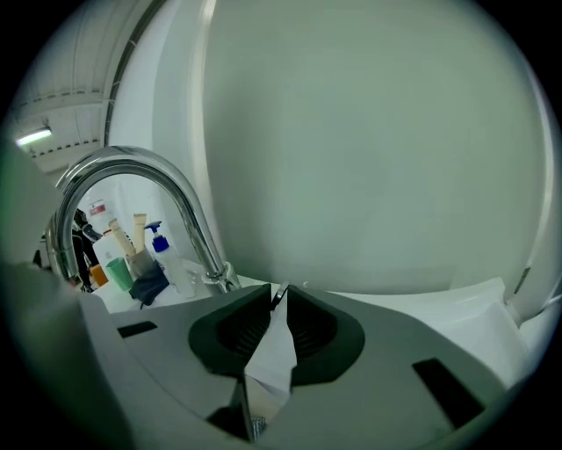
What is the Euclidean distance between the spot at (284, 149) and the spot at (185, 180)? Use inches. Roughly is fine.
About 8 inches, straight-line.

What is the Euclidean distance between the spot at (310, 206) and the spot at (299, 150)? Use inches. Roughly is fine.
About 5 inches, straight-line.

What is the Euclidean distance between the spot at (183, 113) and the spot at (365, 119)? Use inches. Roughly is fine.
About 19 inches, straight-line.

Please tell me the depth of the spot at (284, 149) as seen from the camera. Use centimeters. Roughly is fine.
Around 26 centimeters.

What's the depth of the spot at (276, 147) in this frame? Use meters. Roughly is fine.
Roughly 0.27 meters from the viewpoint.

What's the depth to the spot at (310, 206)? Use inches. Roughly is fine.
Around 11 inches.

